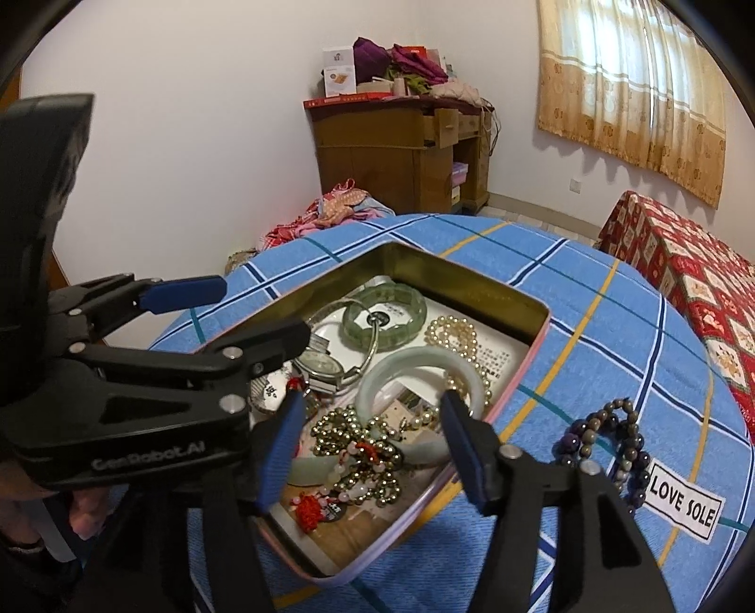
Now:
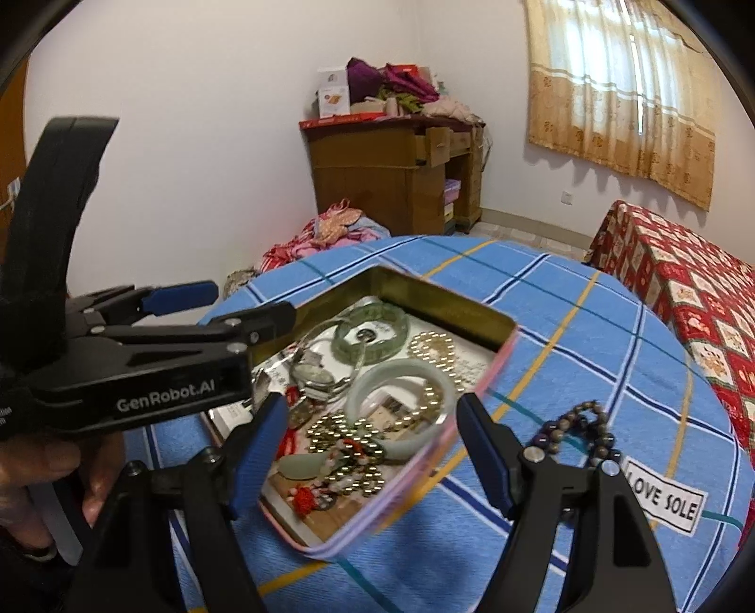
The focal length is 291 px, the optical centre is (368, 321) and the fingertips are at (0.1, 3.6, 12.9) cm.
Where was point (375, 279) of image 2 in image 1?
[388, 256]
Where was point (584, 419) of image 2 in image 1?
[614, 418]
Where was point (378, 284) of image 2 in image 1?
[391, 262]
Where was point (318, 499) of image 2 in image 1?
[325, 510]
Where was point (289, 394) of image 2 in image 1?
[291, 385]
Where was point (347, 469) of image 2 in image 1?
[358, 475]
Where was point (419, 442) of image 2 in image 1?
[440, 443]
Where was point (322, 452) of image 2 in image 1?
[331, 456]
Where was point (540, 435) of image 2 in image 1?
[570, 435]
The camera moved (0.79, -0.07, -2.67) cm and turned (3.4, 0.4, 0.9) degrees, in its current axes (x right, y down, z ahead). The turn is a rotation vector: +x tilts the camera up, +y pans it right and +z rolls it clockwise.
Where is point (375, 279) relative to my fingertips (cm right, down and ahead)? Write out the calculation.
Same point in image 1: (388, 256)
Lens distortion: small
Corrected for the turn = (388, 256) rotated by (-3.4, -0.4, -0.9) degrees = (385, 274)
Disparity in x = 385 - 375 = 10 px
Pixels from centre = 385 - 368 = 17 px
Depth = (focal length * move right - pixels from centre * move ahead) / disparity = (291 * 0.79 - 17 * (-2.67)) / 10 = (229.89 - (-45.39)) / 10 = 275.28 / 10 = 27.5 cm
Right of the camera = (x - centre x) * depth / focal length = (375 - 368) * 27.5 / 291 = 0.7 cm
Down from the camera = (y - centre y) * depth / focal length = (279 - 321) * 27.5 / 291 = -4.0 cm
Offset = (right, down, depth) - fingertips = (0.7, -4.0, 27.5) - (0.1, 3.6, 12.9) = (0.6, -7.6, 14.6) cm
Would the fingertips close on that exact spot? no
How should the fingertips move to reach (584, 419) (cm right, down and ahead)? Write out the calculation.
Same point in image 1: (614, 418)
Lens distortion: too large to triangulate
Depth ≈ 14.9 cm
Right of the camera ≈ 14.7 cm
Down from the camera ≈ 6.7 cm
Offset = (right, down, depth) - fingertips = (14.7, 6.7, 14.9) - (0.1, 3.6, 12.9) = (14.6, 3.1, 2.0) cm
Would the fingertips close on that exact spot? no
